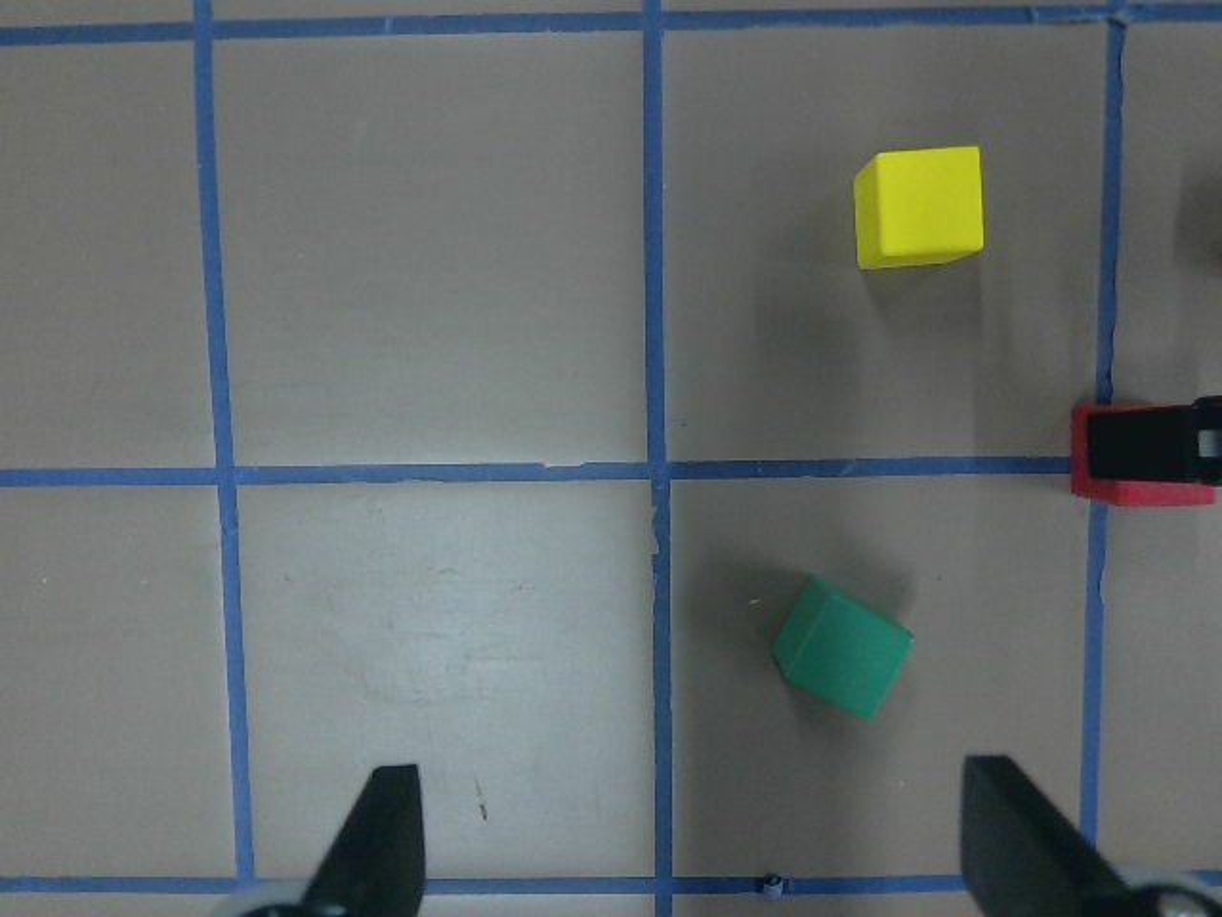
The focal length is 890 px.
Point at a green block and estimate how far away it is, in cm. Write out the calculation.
Position in the image: (842, 650)
Endpoints: (787, 620), (894, 678)
Span in pixels = √((894 − 787)² + (678 − 620)²) = 122 px
Physical span ≈ 6.0 cm
Depth = focal length × physical span / span in pixels = 890 × 6.0 / 122 = 43.8 cm
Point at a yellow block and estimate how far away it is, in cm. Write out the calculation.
Position in the image: (919, 199)
Endpoints: (856, 211), (982, 203)
Span in pixels = √((982 − 856)² + (211 − 203)²) = 126 px
Physical span ≈ 5.9 cm
Depth = focal length × physical span / span in pixels = 890 × 5.9 / 126 = 41.7 cm
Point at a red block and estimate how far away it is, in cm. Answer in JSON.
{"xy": [1114, 491], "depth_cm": 43.4}
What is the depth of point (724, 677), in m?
0.489
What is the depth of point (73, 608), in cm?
49.0
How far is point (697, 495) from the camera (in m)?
0.481
